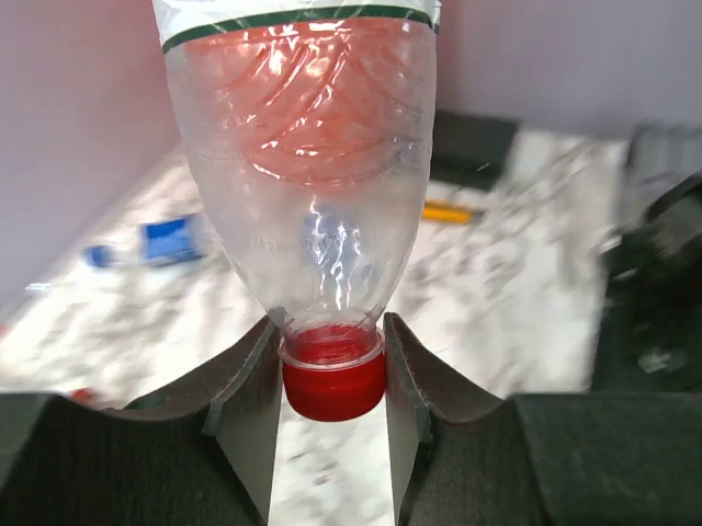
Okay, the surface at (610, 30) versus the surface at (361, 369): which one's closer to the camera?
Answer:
The surface at (361, 369)
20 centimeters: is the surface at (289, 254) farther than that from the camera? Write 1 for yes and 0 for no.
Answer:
0
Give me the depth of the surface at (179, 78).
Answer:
9.4 centimeters
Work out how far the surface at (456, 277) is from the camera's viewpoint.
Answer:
53.4 centimeters
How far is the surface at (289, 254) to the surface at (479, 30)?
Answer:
67.0 centimeters
